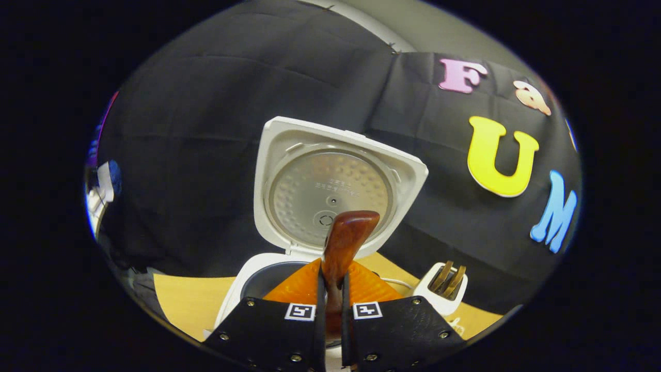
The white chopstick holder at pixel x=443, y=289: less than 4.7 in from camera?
No
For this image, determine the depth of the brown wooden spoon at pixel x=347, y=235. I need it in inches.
3.5 in
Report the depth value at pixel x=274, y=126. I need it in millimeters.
172 mm
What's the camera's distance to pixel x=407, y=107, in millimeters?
687 mm
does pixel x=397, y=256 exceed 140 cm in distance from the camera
No
